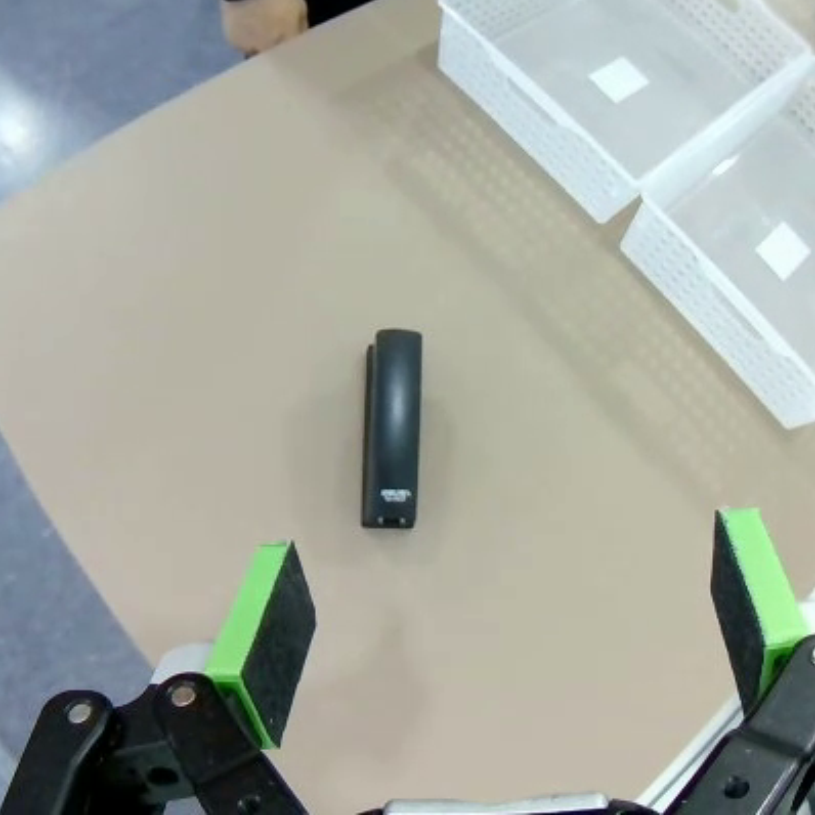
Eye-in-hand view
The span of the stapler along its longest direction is 11.5 centimetres.
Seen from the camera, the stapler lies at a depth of 42.1 centimetres.
